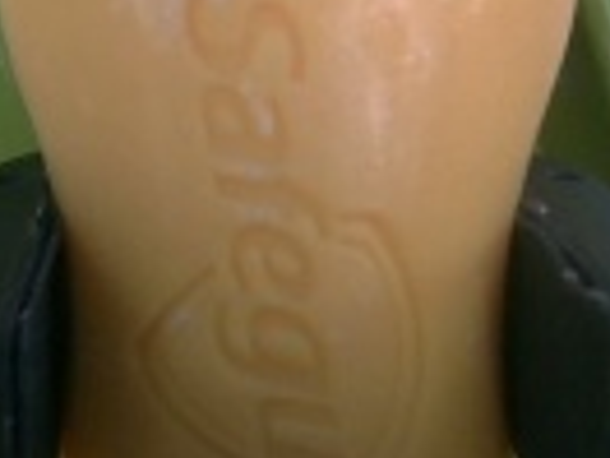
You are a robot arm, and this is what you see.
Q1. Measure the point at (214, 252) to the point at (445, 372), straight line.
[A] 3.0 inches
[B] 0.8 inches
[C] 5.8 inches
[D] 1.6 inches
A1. [B]

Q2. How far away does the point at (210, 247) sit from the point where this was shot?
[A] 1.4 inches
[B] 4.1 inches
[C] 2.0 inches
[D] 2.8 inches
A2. [D]

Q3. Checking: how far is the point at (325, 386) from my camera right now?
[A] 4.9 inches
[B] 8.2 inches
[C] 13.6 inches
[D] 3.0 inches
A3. [D]

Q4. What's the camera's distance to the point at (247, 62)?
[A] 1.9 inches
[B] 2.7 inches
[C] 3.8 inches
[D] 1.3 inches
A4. [B]

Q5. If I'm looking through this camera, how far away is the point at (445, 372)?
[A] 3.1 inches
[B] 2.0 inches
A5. [A]

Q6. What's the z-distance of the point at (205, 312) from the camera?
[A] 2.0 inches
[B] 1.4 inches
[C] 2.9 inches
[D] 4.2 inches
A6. [C]

